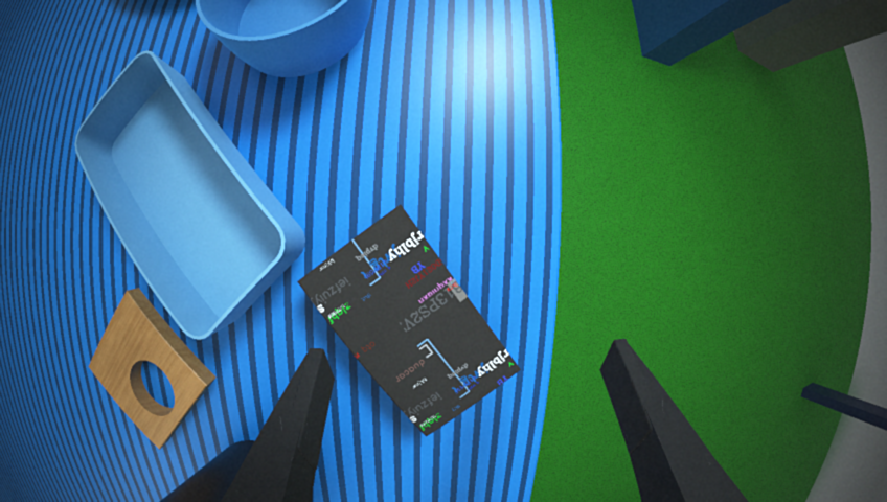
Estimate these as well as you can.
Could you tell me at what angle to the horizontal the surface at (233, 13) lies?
82 deg
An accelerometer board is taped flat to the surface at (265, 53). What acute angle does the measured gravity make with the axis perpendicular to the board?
88 deg
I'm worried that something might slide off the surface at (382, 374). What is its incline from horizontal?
0 deg
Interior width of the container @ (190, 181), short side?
7 centimeters
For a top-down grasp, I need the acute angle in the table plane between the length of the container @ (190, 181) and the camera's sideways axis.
48 deg
